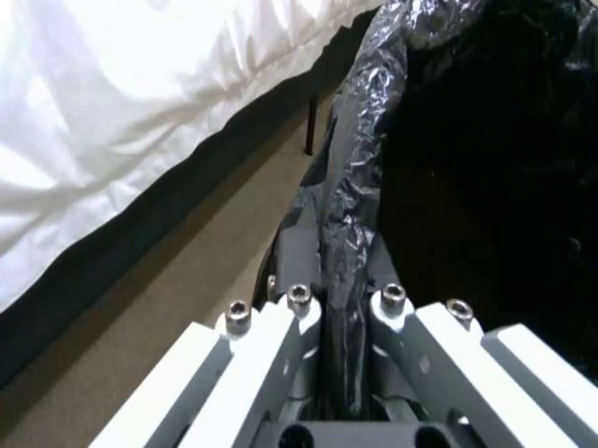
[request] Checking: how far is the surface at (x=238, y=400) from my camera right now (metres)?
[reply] around 0.065 m
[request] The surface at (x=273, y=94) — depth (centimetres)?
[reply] around 63.4 cm
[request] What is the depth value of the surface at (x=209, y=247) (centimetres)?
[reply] around 73.5 cm
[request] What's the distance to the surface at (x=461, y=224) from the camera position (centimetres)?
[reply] around 23.3 cm
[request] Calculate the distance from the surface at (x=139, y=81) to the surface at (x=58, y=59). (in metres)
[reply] around 0.067 m
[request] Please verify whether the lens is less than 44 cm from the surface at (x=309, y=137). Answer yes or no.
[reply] no
